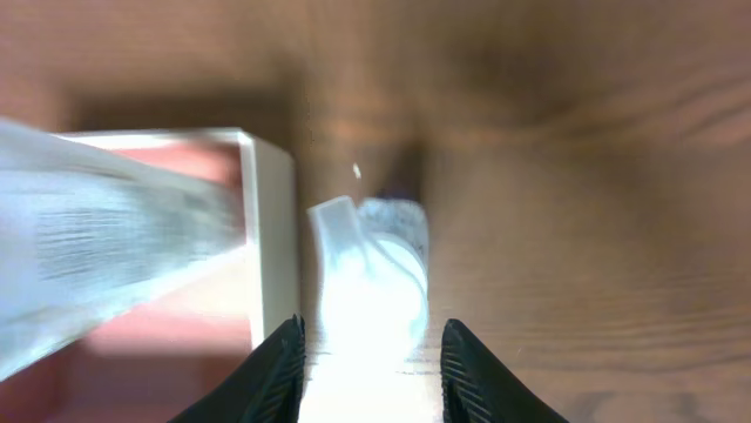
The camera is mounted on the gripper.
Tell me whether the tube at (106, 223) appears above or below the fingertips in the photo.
Above.
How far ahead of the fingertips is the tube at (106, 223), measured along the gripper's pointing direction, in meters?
0.044m.
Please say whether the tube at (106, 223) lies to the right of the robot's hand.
Nope.
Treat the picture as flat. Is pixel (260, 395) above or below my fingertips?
Below.
